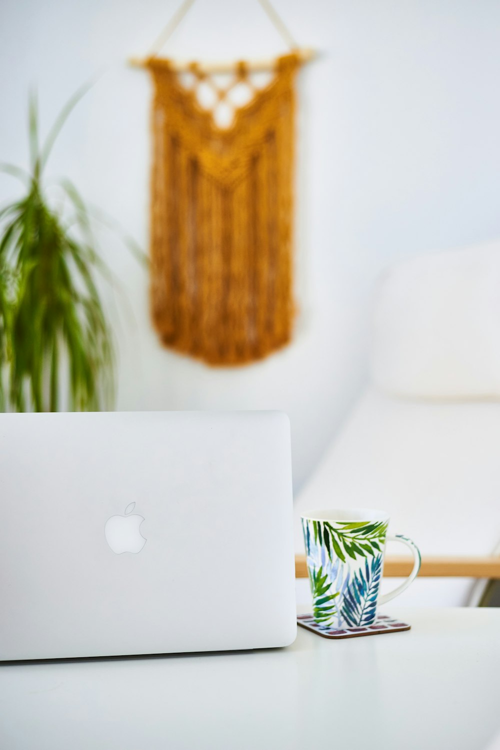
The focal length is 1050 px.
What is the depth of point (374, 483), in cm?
170.4
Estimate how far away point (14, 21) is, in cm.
221.6
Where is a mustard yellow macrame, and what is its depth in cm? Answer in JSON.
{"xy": [222, 218], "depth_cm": 222.8}
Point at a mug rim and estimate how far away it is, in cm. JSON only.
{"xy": [346, 515], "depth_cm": 103.1}
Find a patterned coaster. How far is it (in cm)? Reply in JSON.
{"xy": [354, 632], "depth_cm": 95.9}
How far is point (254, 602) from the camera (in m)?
0.911
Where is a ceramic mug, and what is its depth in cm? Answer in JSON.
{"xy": [349, 564], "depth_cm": 95.7}
